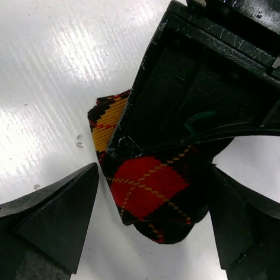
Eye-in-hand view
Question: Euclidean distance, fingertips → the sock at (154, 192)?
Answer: About 25 mm.

